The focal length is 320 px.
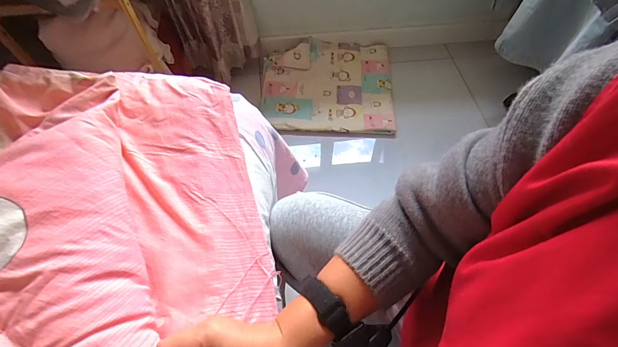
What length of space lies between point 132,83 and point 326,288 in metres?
0.44

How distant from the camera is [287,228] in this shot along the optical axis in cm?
48.0

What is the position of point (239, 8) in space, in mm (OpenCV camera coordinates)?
(-234, -561, 1110)

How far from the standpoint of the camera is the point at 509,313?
0.19 metres

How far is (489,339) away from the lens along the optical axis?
0.20 m

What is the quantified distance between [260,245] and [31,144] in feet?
0.92

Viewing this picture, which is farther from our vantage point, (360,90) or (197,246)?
(360,90)

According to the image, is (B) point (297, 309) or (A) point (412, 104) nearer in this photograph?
(B) point (297, 309)

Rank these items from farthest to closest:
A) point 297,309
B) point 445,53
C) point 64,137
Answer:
point 445,53
point 64,137
point 297,309

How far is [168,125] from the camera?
468 millimetres

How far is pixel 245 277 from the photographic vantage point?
0.40m

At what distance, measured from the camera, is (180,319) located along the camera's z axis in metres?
0.35

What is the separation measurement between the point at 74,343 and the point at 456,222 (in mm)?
343

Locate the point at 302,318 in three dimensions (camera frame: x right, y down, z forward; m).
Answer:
(-0.006, 0.138, 0.305)

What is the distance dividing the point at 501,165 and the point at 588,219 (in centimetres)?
7.0

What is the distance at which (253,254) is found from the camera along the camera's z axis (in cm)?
41.8

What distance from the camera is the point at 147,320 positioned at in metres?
0.32

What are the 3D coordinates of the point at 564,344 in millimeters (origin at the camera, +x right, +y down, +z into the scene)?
(133, 88, 160)

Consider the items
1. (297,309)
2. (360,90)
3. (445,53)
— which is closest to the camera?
(297,309)

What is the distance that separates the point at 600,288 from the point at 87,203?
41.7 centimetres

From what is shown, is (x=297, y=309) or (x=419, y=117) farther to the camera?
(x=419, y=117)

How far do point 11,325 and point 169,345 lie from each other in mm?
136

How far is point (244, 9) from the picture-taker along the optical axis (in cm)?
112.5
